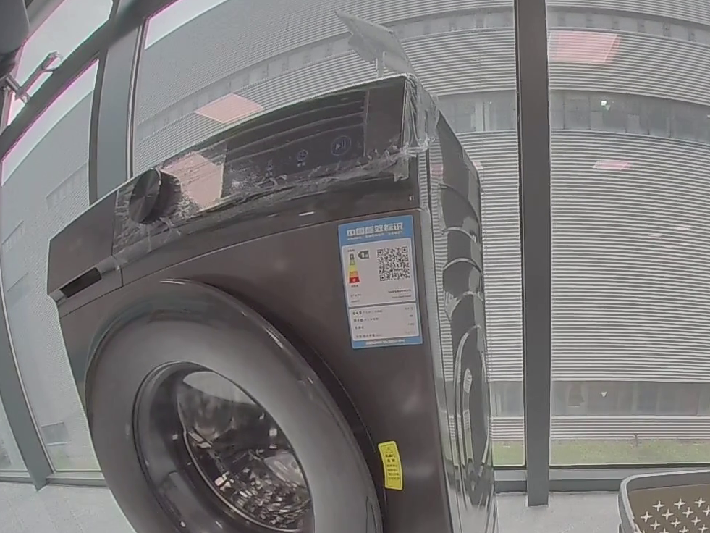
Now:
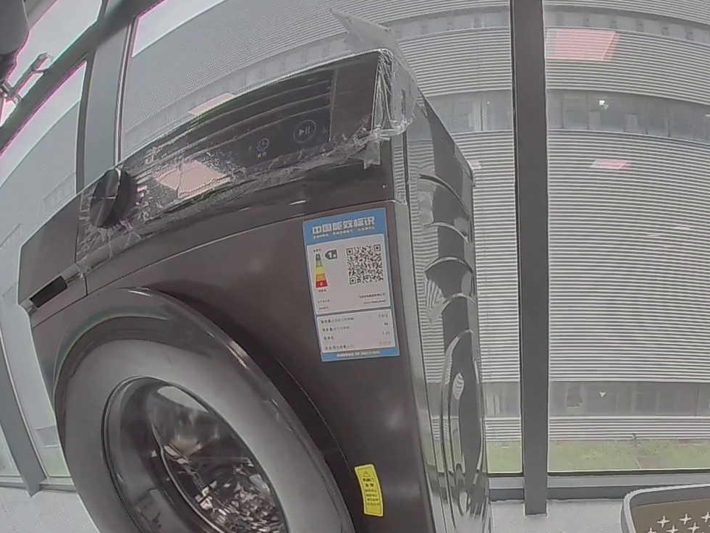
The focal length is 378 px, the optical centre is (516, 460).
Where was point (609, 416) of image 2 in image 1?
[609, 410]
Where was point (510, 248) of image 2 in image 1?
[514, 247]
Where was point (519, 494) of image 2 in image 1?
[522, 487]
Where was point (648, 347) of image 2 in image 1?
[646, 345]
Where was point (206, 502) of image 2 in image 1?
[227, 486]
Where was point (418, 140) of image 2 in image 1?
[436, 152]
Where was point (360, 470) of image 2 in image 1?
[383, 446]
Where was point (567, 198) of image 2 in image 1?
[569, 198]
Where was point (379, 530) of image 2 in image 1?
[396, 507]
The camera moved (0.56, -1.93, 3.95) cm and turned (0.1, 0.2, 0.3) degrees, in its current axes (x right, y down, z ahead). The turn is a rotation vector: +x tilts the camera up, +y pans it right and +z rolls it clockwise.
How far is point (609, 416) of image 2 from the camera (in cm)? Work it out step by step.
In image 1: (609, 410)
Lens distortion: small
With the camera's turn undone = (609, 410) rotated by (-0.1, -0.2, -0.3) degrees = (607, 410)
Disparity in y = 410 - 416 = -6 px, too small to triangulate
Estimated depth ≈ 112.8 cm
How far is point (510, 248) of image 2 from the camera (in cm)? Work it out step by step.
In image 1: (514, 247)
Lens distortion: too large to triangulate
Estimated depth ≈ 84.8 cm
